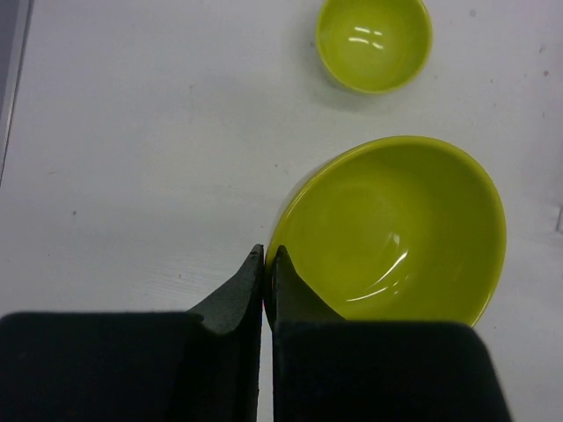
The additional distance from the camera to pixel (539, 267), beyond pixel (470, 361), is thirty-six centimetres.
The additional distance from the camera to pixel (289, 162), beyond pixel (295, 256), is twenty centimetres.
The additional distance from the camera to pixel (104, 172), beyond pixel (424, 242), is eighteen centimetres.
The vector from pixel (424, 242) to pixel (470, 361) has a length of sixteen centimetres.
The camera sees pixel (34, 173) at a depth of thirty-six centimetres.
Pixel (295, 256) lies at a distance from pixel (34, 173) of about thirty-four centimetres.
